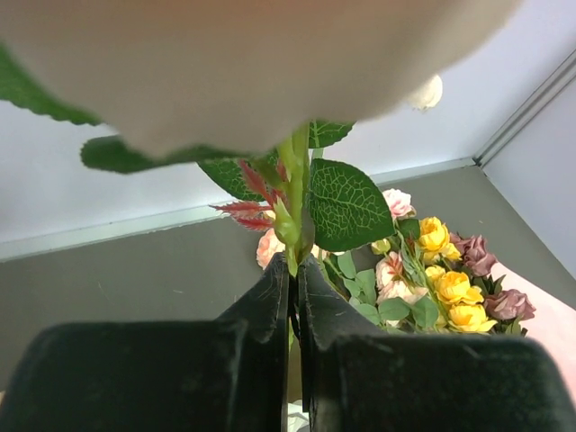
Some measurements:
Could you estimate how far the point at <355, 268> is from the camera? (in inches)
Approx. 20.5 inches
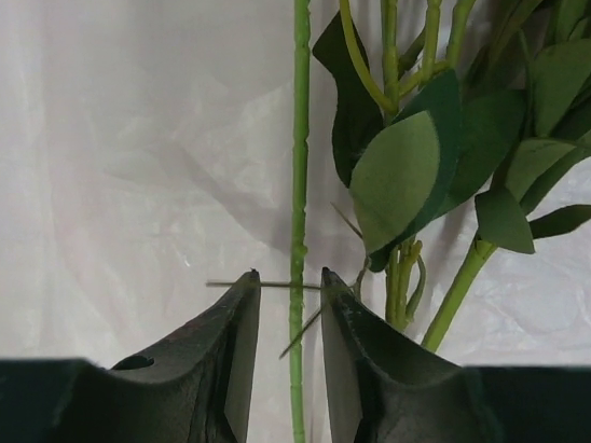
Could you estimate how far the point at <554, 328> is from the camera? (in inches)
Approx. 6.4 inches
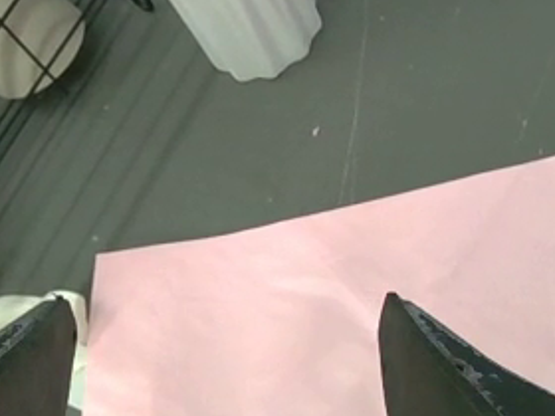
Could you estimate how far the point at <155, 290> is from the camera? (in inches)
Approx. 18.0 inches
